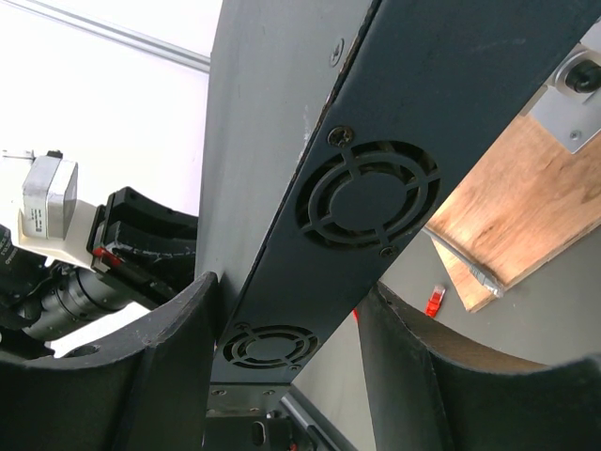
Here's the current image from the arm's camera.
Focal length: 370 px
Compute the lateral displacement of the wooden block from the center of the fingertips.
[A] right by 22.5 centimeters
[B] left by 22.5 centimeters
[A] right by 22.5 centimeters
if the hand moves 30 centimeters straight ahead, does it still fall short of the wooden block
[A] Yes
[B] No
[B] No
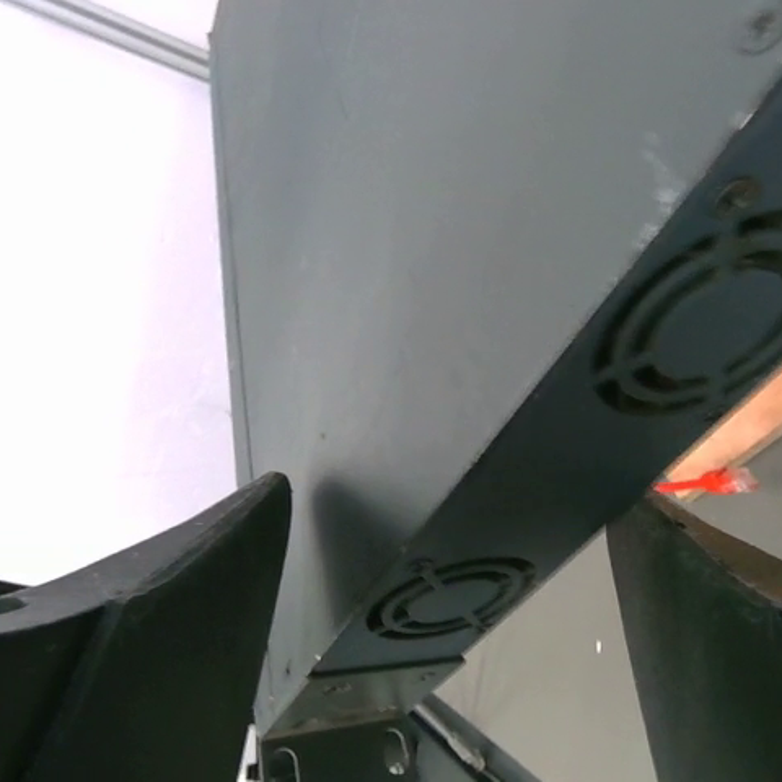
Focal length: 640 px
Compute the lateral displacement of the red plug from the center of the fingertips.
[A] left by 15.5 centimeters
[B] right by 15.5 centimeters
[B] right by 15.5 centimeters
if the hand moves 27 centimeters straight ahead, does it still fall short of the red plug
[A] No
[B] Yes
[A] No
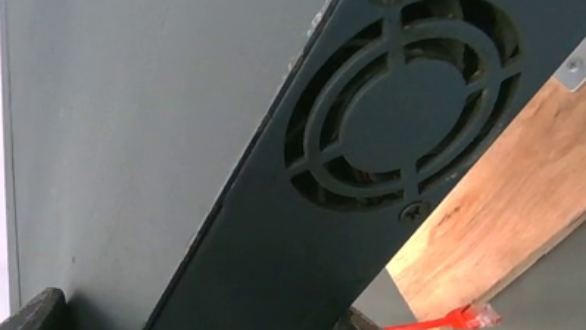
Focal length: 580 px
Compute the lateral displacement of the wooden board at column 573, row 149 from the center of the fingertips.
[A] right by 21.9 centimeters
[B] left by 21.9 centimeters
[A] right by 21.9 centimeters
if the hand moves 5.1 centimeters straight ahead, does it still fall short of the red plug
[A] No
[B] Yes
[B] Yes
